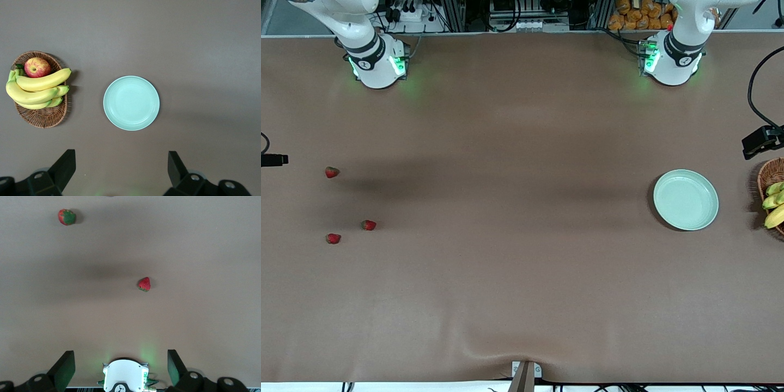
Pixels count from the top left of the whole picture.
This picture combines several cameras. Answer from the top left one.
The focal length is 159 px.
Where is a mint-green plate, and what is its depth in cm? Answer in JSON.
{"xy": [131, 102], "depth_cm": 57.8}
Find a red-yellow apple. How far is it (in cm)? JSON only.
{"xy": [37, 67], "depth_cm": 50.5}
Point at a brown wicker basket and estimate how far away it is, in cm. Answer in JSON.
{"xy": [42, 119], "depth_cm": 60.5}
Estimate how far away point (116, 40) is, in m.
0.538
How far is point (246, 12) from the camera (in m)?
0.492
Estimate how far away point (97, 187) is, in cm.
67.3
